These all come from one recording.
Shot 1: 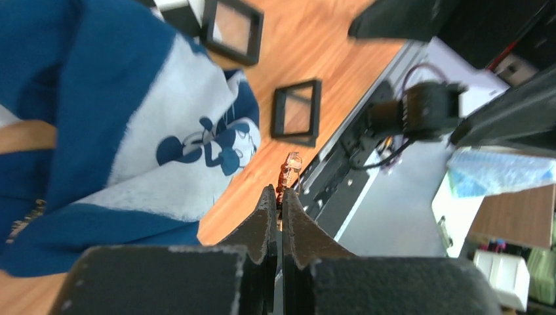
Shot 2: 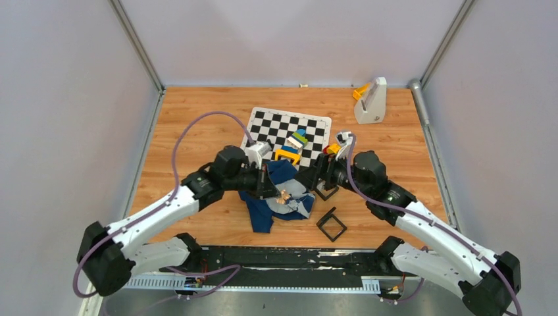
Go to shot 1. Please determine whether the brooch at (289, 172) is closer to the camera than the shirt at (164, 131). Yes
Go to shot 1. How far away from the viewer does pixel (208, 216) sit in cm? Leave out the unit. 31.6
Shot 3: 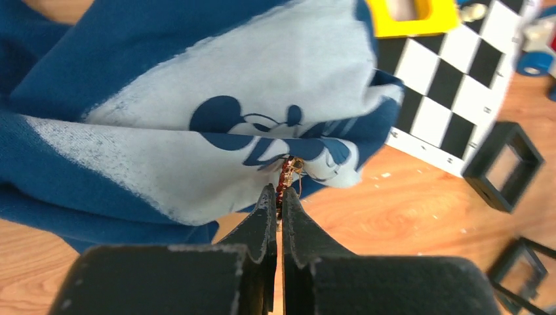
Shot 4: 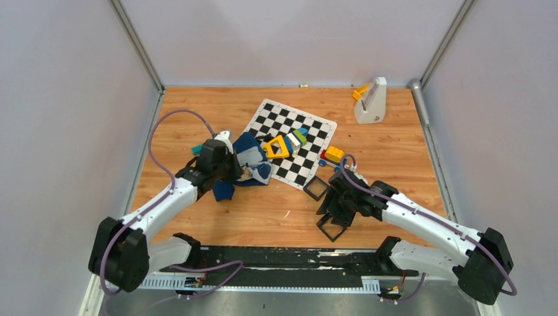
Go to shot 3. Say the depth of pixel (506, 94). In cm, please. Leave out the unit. 28.8
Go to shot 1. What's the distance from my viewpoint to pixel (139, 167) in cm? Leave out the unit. 20.5
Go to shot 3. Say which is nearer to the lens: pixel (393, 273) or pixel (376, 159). pixel (393, 273)
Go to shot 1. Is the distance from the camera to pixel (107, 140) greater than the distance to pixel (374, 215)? No
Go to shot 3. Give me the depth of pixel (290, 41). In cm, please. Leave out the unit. 14.2
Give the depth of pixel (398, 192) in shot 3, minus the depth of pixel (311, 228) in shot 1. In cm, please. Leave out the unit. 17.1
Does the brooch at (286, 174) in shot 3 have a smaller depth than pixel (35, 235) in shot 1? Yes
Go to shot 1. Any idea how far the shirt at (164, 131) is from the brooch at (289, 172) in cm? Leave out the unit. 12.9
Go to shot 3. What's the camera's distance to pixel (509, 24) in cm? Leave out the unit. 27.3
